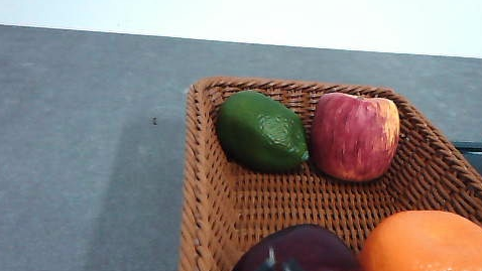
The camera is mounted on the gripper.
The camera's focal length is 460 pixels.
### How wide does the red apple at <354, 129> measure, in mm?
Around 67 millimetres.

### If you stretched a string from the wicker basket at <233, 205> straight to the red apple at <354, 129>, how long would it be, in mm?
Around 105 millimetres.

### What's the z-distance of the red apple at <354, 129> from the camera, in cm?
Around 34.0 centimetres.

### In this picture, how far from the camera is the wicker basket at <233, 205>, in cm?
Around 33.1 centimetres.

